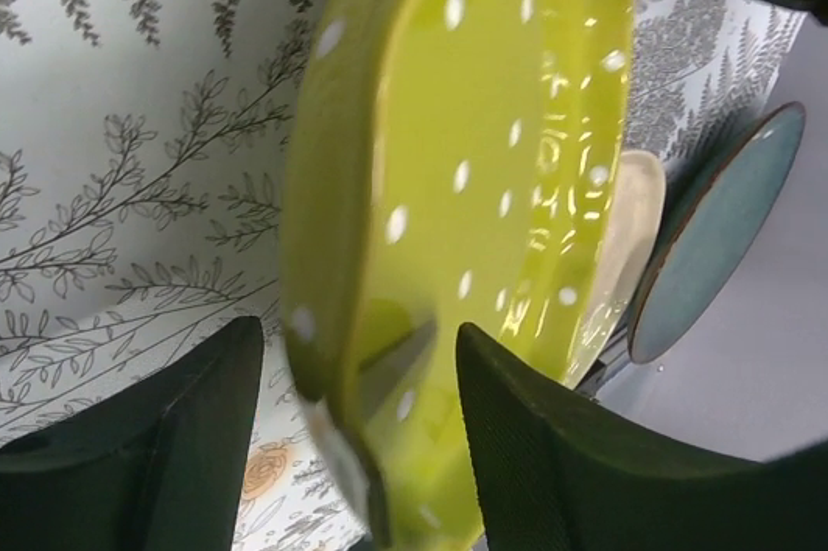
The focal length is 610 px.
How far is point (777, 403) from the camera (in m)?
0.583
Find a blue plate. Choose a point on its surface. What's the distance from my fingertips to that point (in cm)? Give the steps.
Where the fingertips would meet: at (354, 335), depth ≈ 14.9 cm
Blue plate: at (716, 220), depth ≈ 44.8 cm
Forward = object depth - fingertip depth = 44.8 - 14.9 = 29.9 cm
Right of the fingertips ≈ 26.5 cm
Down from the fingertips ≈ -4.8 cm
Distance = sqrt(forward^2 + right^2 + down^2) = sqrt(29.9^2 + 26.5^2 + (-4.8)^2) = 40.2 cm
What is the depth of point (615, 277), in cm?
37.1
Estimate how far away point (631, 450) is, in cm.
7.3
